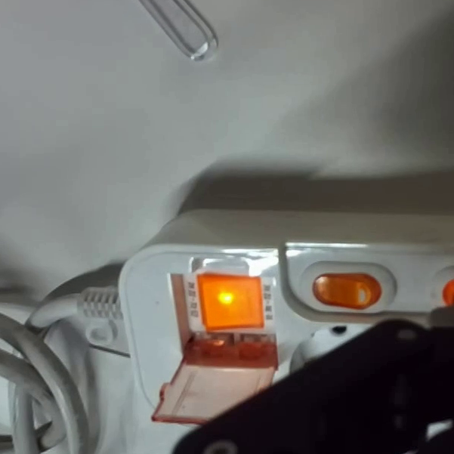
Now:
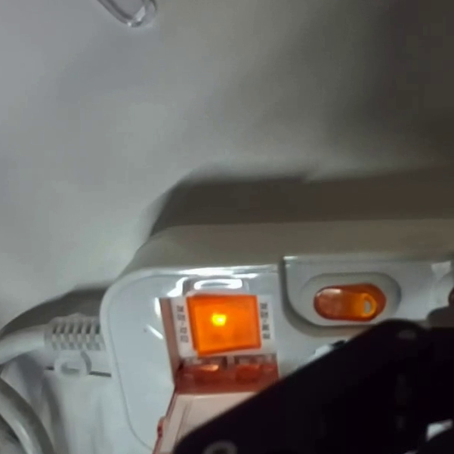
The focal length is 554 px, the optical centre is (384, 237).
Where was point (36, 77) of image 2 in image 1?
[110, 93]
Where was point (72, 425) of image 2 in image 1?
[105, 397]
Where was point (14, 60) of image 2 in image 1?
[94, 78]
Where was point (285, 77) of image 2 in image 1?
[324, 115]
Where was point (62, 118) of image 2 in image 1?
[127, 130]
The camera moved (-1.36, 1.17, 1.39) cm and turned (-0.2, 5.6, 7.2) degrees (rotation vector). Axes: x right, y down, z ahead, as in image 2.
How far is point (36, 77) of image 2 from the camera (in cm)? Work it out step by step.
Match in image 1: (110, 93)
Lens distortion: small
With the camera's turn undone = (110, 93) rotated by (0.2, -5.6, -7.2) degrees = (21, 124)
Shift in y = 124 − 77 = 47 px
Pixels from centre = 124 − 237 = -113 px
Depth = (focal length × move down − pixels from centre × move ahead) / shift = (554 × 1.17 − (-113) × 1.39) / 47 = (648.18 − (-157.07)) / 47 = 805.25 / 47 = 17.1 cm
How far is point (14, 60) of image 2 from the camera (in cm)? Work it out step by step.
Match in image 1: (94, 78)
Lens distortion: small
With the camera's turn undone = (94, 78) rotated by (0.2, -5.6, -7.2) degrees = (1, 110)
Shift in y = 110 − 60 = 50 px
Pixels from centre = 110 − 237 = -127 px
Depth = (focal length × move down − pixels from centre × move ahead) / shift = (554 × 1.17 − (-127) × 1.39) / 50 = (648.18 − (-176.53)) / 50 = 824.71 / 50 = 16.5 cm
